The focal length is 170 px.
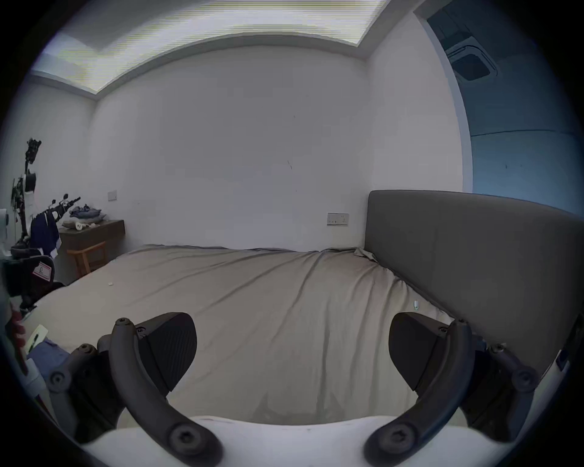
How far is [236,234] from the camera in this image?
1305mm

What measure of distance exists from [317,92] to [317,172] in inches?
27.05

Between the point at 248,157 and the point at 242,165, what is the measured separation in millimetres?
72

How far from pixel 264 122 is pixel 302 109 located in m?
0.313

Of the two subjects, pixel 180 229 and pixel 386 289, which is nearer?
pixel 386 289

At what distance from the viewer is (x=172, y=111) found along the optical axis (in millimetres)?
1004

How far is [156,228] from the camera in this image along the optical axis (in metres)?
1.229

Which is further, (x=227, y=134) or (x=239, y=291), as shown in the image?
(x=227, y=134)

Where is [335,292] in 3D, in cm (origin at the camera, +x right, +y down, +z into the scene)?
(20.3, 27.0, 75.5)

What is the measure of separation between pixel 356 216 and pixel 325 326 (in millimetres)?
1021

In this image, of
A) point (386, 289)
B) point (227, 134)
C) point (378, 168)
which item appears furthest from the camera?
point (378, 168)

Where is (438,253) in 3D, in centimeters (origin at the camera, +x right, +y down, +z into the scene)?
(64.9, 8.5, 58.6)

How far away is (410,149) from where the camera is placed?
0.838 m

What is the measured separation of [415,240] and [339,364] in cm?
71.6

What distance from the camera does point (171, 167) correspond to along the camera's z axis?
1131 millimetres

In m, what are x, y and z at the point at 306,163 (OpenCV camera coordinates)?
(0.108, -0.526, 1.220)

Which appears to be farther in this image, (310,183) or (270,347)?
(310,183)

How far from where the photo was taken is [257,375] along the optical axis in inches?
13.11

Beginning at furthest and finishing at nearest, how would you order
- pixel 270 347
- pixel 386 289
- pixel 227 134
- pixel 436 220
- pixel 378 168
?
1. pixel 378 168
2. pixel 227 134
3. pixel 386 289
4. pixel 436 220
5. pixel 270 347

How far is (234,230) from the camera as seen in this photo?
129.8 cm

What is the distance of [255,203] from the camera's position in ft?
4.145

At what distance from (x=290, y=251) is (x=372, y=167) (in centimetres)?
95.7

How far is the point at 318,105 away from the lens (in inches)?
43.58
